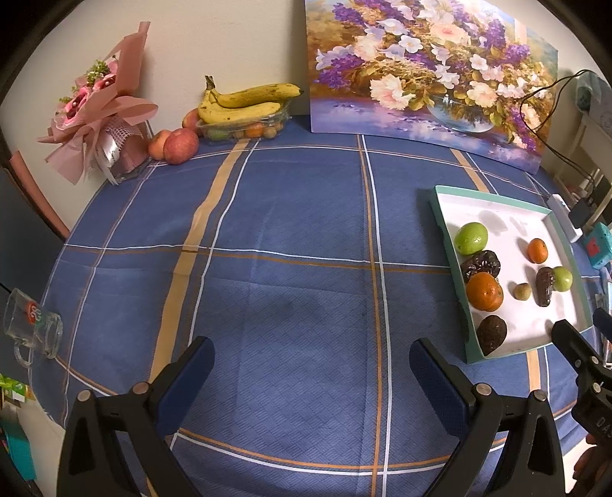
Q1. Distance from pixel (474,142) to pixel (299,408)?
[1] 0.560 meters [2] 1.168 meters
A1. [1] 0.560 meters

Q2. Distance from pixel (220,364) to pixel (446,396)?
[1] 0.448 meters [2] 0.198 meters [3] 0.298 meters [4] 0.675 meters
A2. [2] 0.198 meters

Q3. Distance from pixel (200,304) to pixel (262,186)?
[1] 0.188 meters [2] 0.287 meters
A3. [1] 0.188 meters

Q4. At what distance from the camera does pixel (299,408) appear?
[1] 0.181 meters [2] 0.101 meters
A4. [1] 0.181 meters

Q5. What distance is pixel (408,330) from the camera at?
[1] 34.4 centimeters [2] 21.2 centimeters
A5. [2] 21.2 centimeters

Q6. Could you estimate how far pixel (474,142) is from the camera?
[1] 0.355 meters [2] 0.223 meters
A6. [1] 0.355 meters

